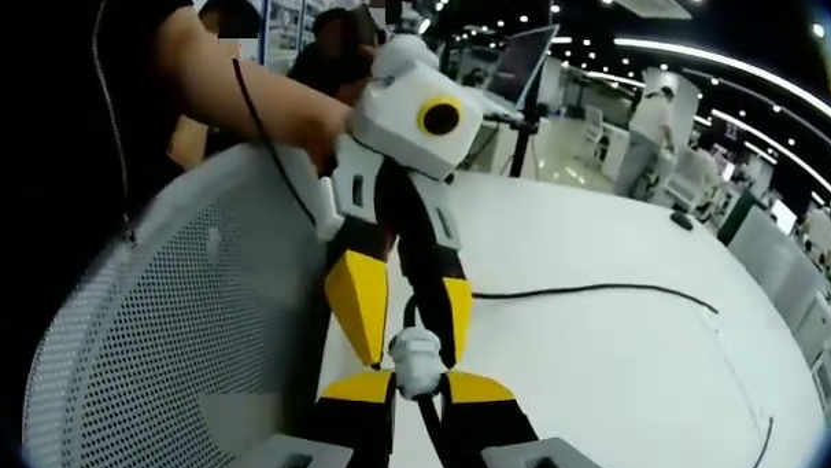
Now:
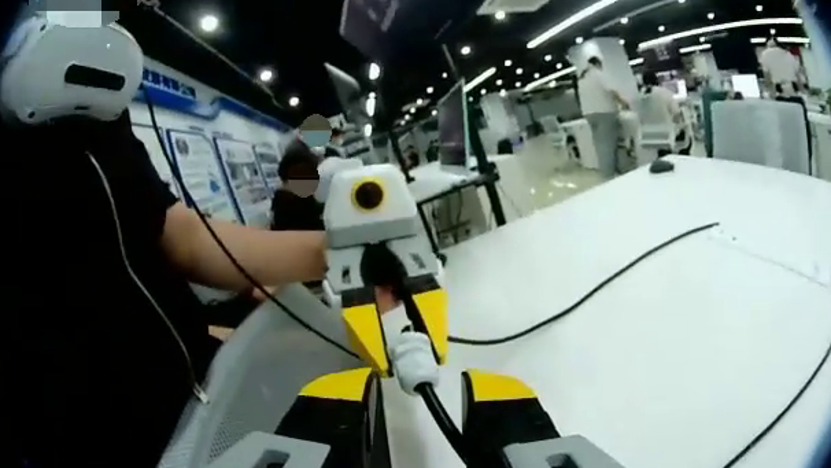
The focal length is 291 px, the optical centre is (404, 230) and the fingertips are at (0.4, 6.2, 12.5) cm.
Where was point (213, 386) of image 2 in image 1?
[149, 223]
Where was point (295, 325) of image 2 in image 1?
[278, 180]
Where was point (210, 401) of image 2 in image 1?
[140, 241]
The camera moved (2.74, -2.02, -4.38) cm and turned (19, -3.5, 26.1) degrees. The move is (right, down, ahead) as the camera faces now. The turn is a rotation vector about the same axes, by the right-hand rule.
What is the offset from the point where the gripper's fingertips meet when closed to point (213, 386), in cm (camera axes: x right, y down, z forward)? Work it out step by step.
In image 1: (149, 223)
Lens distortion: too large to triangulate
Estimated depth ≈ 18.5 cm
Right of the camera ≈ -16.7 cm
Down from the camera ≈ 13.6 cm
Offset = (right, down, depth) - fingertips = (-16.7, 13.6, 18.5) - (0.4, 6.2, 12.5) = (-17.1, 7.4, 6.0) cm
If I closed now, would that point be between the fingertips? no
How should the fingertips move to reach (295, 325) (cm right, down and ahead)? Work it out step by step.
In image 1: (278, 180)
Lens distortion: too large to triangulate
Estimated depth ≈ 32.6 cm
Right of the camera ≈ -13.5 cm
Down from the camera ≈ 11.8 cm
Offset = (right, down, depth) - fingertips = (-13.5, 11.8, 32.6) - (0.4, 6.2, 12.5) = (-13.9, 5.6, 20.1) cm
If I closed now, would that point be between the fingertips? no
